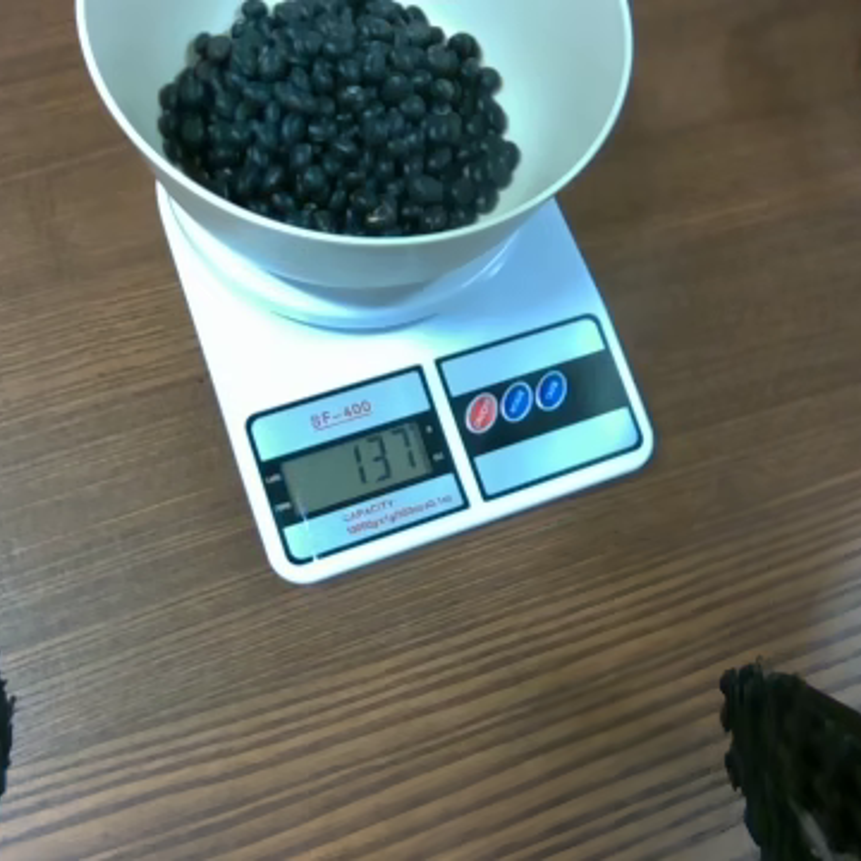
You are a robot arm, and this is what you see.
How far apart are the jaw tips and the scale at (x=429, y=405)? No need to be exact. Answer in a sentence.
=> The separation between the fingertips and the scale at (x=429, y=405) measures 20 cm.
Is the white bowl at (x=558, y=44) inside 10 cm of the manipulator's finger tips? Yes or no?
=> no
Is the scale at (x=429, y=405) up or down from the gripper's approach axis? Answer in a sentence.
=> To aim directly at the scale at (x=429, y=405), the end effector must shift, in its own frame, down.
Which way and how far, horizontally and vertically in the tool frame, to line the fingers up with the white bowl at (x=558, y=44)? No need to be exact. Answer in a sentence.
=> To line the gripper up with the white bowl at (x=558, y=44) in its own frame, it should move 6 cm right and 8 cm up.
